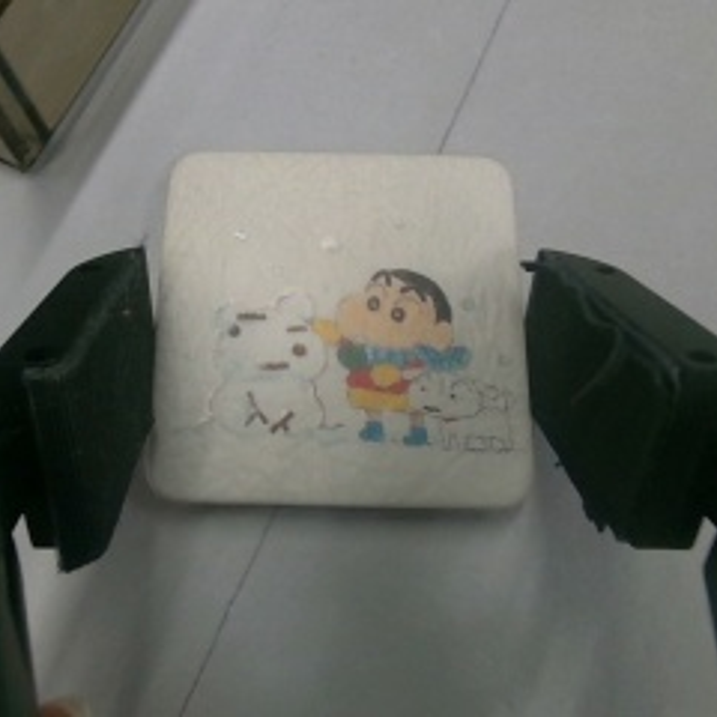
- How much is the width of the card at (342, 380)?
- 0.051 m
